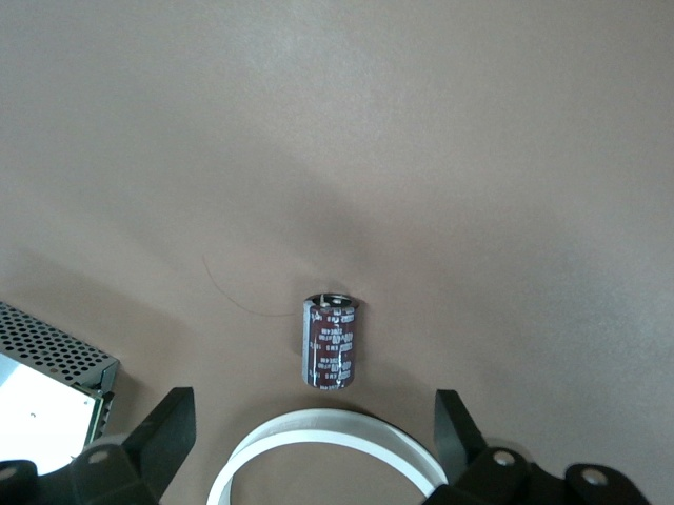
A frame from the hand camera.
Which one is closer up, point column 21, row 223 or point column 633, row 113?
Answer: point column 633, row 113
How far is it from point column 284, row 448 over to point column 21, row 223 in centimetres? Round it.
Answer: about 22cm
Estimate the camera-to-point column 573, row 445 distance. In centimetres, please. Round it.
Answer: about 23cm
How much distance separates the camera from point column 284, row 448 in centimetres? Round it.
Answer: about 27cm
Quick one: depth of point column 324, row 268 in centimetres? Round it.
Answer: about 24cm
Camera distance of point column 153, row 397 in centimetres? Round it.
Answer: about 27cm
